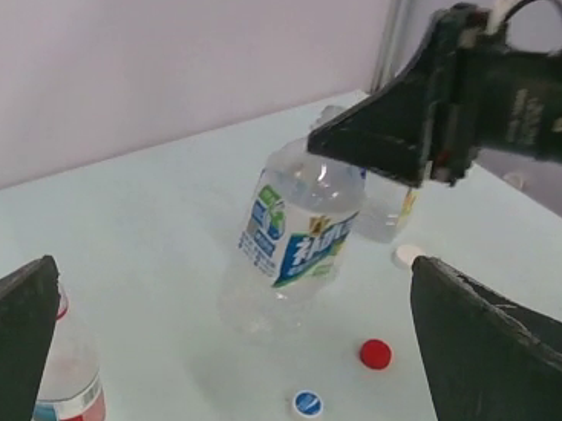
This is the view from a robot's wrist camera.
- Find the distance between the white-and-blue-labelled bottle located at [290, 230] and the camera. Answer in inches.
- Its depth is about 16 in.
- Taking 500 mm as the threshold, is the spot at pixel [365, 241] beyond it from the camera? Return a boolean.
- true
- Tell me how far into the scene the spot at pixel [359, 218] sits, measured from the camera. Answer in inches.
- About 31 in.
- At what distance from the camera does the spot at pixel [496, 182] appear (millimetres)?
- The spot at pixel [496, 182] sits about 922 mm away.
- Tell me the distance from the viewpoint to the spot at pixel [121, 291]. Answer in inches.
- That's 26 in.
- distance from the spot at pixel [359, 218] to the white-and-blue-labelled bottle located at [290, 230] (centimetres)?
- 39 cm
